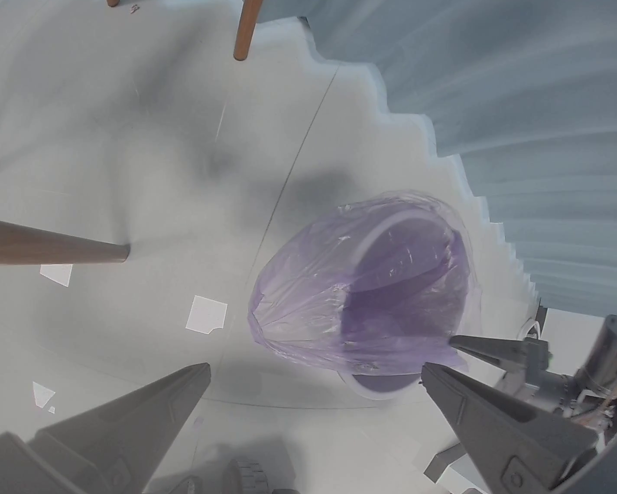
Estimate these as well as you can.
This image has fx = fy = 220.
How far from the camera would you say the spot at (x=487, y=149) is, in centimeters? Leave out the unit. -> 51.2
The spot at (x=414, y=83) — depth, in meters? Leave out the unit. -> 0.390
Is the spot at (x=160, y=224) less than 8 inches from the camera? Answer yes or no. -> no
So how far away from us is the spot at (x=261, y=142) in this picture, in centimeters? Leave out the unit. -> 38.8
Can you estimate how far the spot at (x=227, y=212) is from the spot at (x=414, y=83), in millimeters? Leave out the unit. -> 463
